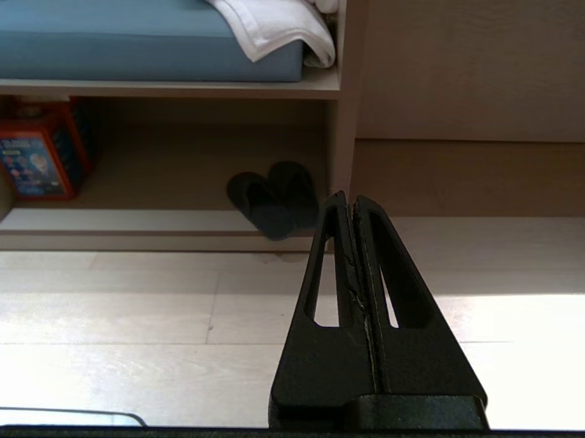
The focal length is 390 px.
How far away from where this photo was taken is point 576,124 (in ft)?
4.300

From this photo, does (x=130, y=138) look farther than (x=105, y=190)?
Yes

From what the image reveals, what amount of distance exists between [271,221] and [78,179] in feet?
1.747

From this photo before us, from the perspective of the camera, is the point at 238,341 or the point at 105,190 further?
the point at 105,190

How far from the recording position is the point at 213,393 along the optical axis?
0.751 metres

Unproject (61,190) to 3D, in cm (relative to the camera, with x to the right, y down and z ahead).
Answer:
(-58.0, -7.1, 102.6)

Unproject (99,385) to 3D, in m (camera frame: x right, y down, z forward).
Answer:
(-0.366, 0.316, 0.767)

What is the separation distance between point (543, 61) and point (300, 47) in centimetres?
91.9

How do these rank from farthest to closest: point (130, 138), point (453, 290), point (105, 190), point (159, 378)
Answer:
point (130, 138) > point (105, 190) > point (453, 290) > point (159, 378)

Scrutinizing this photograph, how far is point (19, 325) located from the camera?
2.830 feet

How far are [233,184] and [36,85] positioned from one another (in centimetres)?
47.0

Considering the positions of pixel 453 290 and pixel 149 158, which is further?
pixel 149 158

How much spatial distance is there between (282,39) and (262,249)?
0.504 metres

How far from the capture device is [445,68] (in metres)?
1.194

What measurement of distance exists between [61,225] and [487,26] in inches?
49.90

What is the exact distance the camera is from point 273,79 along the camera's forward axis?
2.401ft

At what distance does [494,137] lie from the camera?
1.358m

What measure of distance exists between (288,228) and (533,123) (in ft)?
3.293

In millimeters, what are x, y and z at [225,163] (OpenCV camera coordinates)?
(-190, -159, 1140)

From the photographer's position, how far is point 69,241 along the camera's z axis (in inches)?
39.00

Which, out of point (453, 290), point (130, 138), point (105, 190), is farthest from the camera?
point (130, 138)

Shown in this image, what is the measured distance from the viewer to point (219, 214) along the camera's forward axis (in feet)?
3.273

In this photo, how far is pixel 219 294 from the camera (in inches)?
36.10
